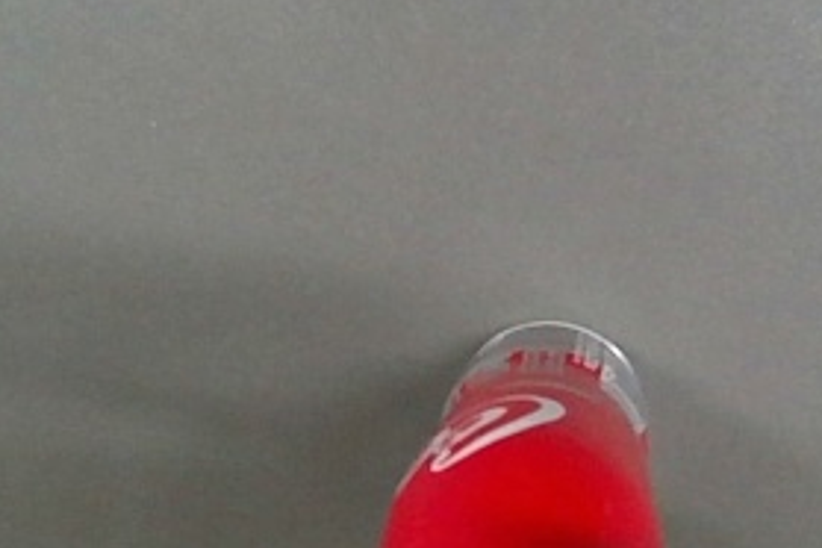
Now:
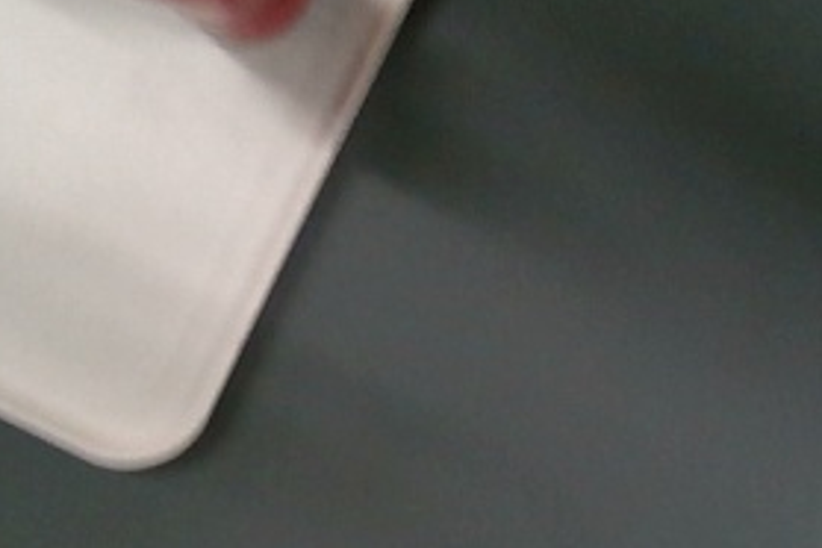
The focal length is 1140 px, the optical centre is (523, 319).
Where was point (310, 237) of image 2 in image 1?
out of view
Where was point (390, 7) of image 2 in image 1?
out of view
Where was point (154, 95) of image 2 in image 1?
out of view
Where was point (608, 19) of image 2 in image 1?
out of view
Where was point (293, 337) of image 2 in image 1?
out of view
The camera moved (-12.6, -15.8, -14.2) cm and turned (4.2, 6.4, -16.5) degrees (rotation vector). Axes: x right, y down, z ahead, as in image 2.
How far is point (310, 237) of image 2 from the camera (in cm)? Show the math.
Match in image 1: out of view, so can't triangulate
Depth by eye ≈ 42.5 cm
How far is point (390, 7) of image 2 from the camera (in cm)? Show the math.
Match in image 1: out of view, so can't triangulate
Depth by eye ≈ 41.7 cm
